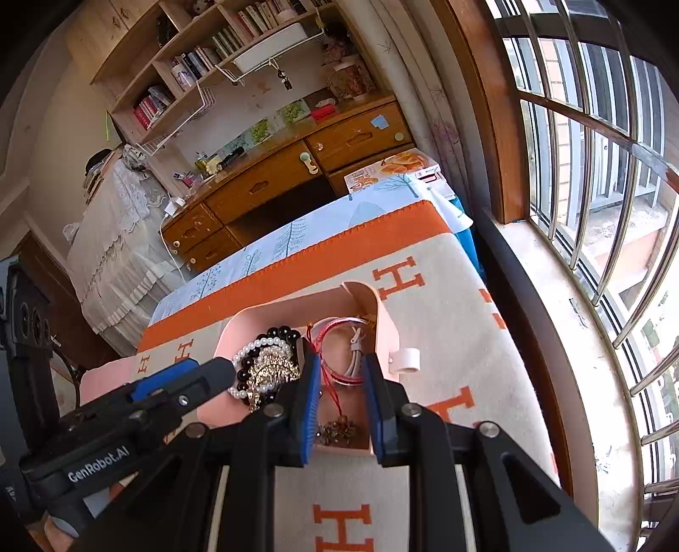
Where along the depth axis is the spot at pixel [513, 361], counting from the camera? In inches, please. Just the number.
6.1
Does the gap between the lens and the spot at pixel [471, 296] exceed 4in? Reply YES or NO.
YES
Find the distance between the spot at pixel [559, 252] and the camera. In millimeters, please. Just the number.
509
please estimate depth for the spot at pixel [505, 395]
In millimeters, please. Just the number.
145
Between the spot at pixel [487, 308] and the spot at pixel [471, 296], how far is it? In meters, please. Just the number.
0.019
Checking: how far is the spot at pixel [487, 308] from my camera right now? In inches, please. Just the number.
7.6
